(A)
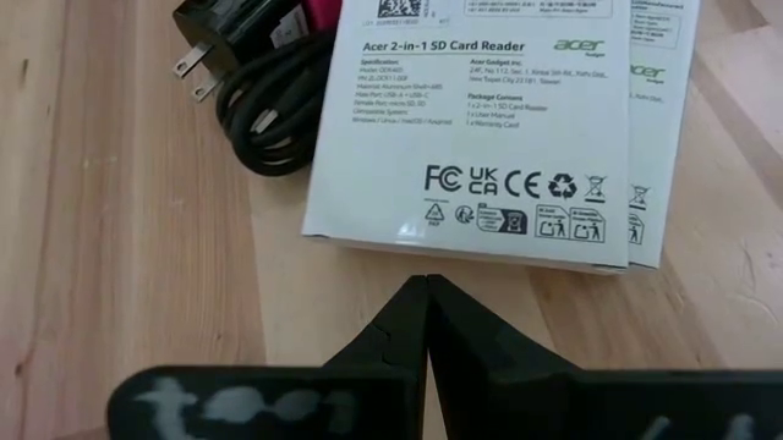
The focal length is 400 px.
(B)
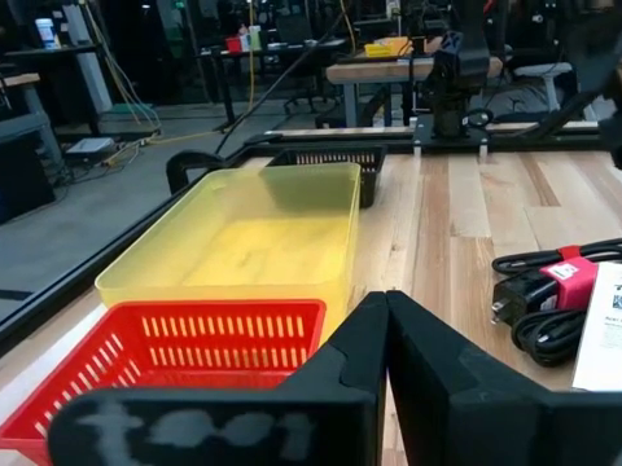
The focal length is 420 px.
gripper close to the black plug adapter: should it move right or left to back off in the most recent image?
Left.

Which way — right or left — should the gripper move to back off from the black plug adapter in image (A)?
Right.

